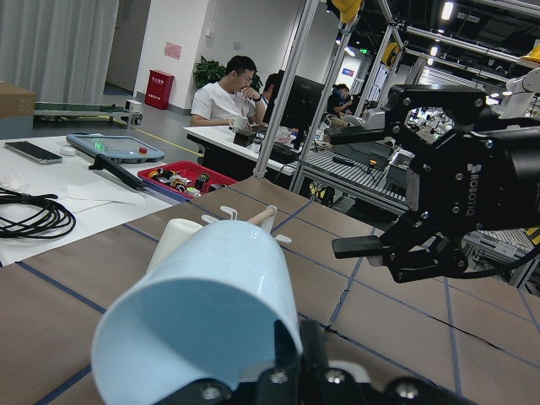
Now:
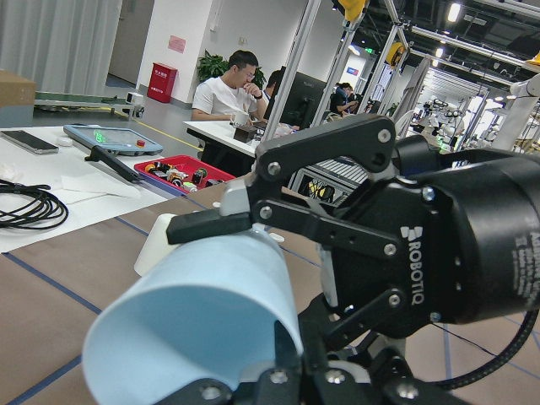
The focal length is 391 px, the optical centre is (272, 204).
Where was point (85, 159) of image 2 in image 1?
[89, 167]
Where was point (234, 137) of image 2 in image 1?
[234, 141]
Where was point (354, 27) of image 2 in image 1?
[350, 29]
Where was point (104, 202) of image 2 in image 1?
[110, 210]
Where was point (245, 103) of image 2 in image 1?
[244, 107]
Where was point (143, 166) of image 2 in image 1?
[146, 173]
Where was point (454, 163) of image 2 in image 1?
moved
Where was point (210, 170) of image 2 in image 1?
[212, 174]
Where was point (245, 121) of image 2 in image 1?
[244, 125]
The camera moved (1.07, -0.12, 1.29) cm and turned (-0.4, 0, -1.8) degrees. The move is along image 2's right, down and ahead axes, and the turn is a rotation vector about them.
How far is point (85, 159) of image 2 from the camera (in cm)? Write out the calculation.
Match in image 1: (89, 167)
Lens distortion: small
With the camera's turn undone = (89, 167) rotated by (0.4, 0, 1.8) degrees = (90, 159)
Parallax in x = 90 - 85 = 5 px, too small to triangulate
Depth by eye ≈ 123.7 cm
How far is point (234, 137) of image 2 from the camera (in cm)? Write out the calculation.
Match in image 1: (234, 141)
Lens distortion: small
With the camera's turn undone = (234, 141) rotated by (0.4, 0, 1.8) degrees = (236, 137)
Parallax in x = 236 - 234 = 2 px, too small to triangulate
Depth by eye ≈ 218.7 cm
